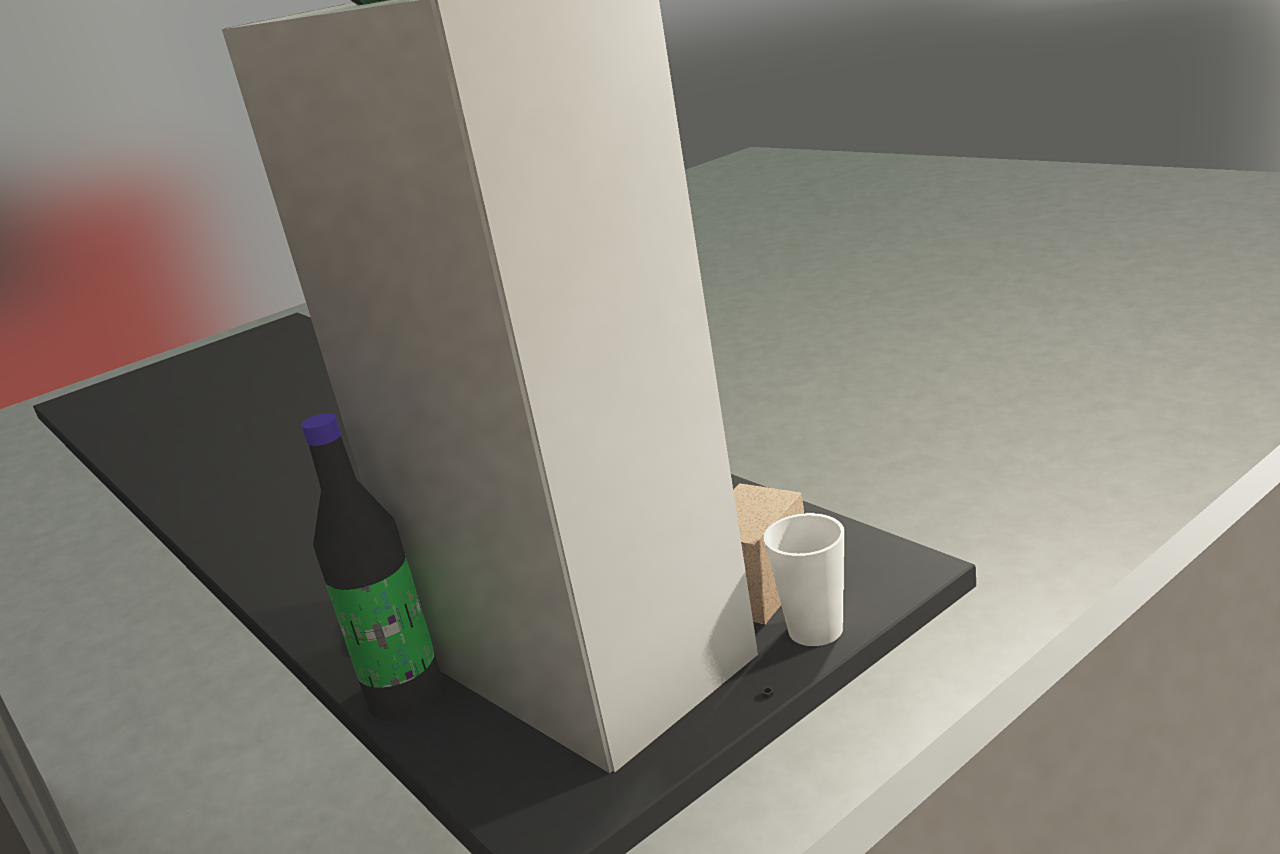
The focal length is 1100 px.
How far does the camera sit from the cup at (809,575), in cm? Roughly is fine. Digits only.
100
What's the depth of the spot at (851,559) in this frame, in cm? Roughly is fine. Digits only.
117
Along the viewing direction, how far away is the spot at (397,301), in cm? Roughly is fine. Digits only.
86
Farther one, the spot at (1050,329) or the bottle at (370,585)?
spot at (1050,329)
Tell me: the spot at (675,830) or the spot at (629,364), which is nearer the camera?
spot at (629,364)
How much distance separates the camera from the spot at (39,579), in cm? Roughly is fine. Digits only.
319
